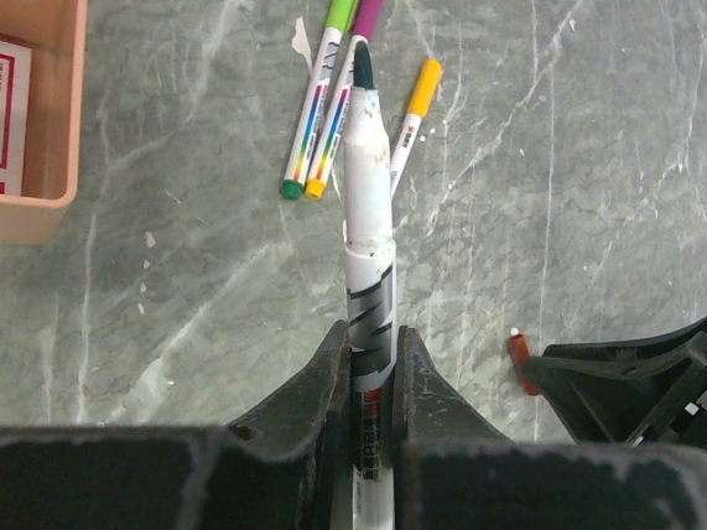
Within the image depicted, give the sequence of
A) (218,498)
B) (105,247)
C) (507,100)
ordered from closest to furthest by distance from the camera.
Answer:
(218,498) < (105,247) < (507,100)

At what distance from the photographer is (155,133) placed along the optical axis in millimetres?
252

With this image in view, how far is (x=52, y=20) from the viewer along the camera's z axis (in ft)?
0.680

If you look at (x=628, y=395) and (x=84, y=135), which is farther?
(x=628, y=395)

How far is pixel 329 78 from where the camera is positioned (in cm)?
29.3

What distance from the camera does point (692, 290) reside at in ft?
1.643

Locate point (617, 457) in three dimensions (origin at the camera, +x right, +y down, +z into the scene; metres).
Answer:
(0.017, 0.012, 0.032)

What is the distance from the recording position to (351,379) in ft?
0.340

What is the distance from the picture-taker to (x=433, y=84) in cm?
33.0

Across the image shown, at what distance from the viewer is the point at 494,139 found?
0.369 meters

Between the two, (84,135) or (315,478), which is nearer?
(315,478)

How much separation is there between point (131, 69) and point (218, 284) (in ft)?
0.339

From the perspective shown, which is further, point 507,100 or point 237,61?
point 507,100

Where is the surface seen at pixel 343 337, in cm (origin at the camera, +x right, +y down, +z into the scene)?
(-0.2, 1.6, 12.1)

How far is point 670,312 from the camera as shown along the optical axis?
18.67 inches

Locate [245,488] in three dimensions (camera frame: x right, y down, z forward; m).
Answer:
(-0.008, 0.016, 0.039)

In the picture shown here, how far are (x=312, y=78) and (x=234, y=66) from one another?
0.041 metres

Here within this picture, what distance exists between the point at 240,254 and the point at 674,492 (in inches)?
9.81

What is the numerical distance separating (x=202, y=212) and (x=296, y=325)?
72 millimetres

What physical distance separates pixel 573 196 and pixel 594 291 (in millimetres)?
79

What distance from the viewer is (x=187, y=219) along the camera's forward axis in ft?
0.840

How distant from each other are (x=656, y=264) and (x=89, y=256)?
0.456 metres

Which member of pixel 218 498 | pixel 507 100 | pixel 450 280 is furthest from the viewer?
pixel 507 100
